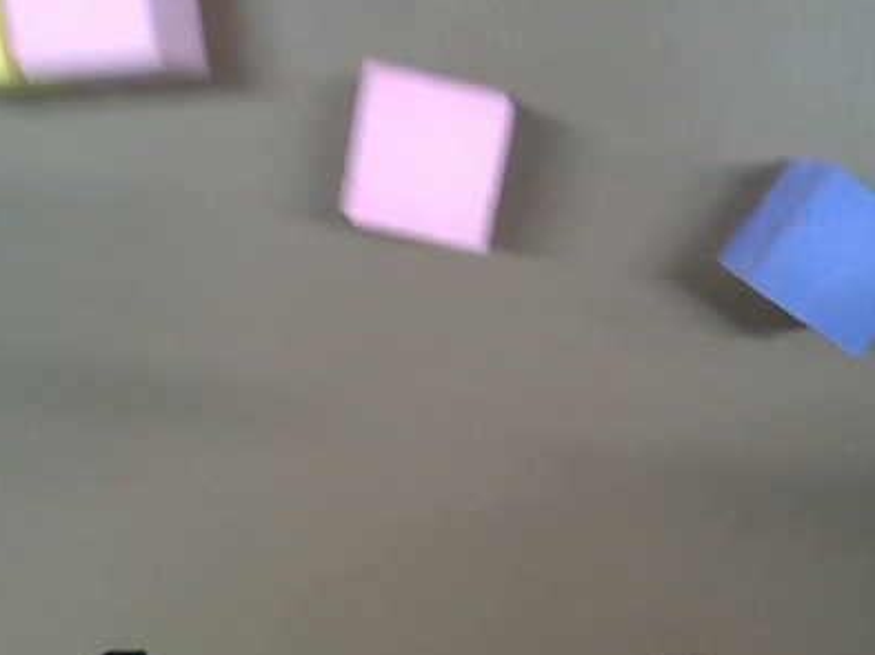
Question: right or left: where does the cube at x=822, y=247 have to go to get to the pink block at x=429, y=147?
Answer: left

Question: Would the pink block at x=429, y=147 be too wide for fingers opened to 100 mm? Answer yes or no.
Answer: No

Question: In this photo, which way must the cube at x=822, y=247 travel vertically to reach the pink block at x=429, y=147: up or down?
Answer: up

